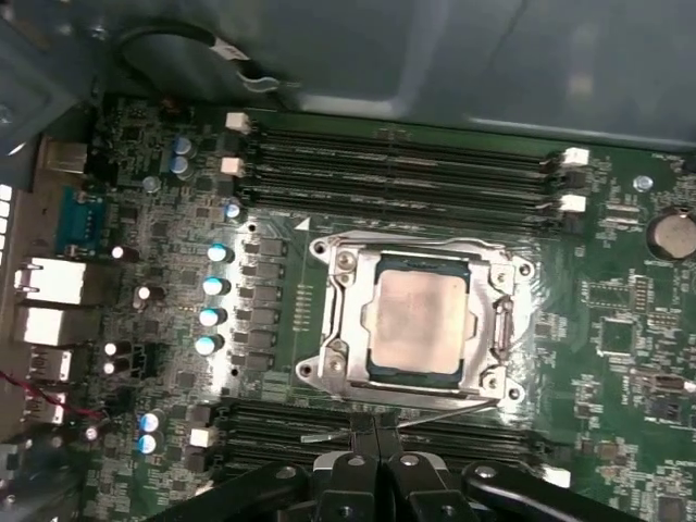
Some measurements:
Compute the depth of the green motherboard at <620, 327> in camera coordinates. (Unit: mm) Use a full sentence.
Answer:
The green motherboard at <620, 327> is at a depth of 195 mm.
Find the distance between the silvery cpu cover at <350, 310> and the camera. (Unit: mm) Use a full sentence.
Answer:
The camera is separated from the silvery cpu cover at <350, 310> by 190 mm.
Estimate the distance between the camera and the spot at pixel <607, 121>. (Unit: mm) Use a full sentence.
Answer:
The image puts the spot at pixel <607, 121> at a depth of 183 mm.
